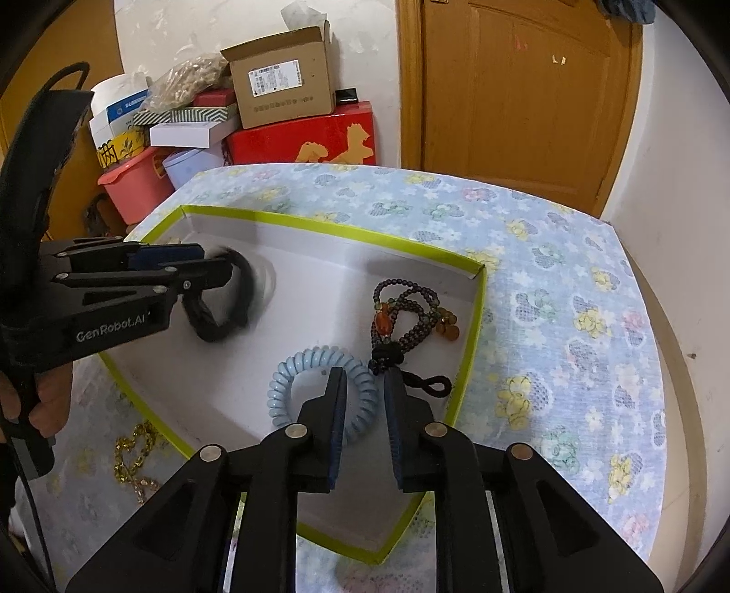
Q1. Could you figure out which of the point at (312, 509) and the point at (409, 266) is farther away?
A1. the point at (409, 266)

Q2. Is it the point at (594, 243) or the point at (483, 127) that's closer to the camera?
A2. the point at (594, 243)

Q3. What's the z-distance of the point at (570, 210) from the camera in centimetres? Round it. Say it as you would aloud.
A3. twenty-three centimetres

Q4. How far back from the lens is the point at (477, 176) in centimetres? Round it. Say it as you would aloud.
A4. eighty-three centimetres

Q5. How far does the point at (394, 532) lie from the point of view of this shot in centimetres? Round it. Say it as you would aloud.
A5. eight centimetres

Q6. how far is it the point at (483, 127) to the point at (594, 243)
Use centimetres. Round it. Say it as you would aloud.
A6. seventy centimetres

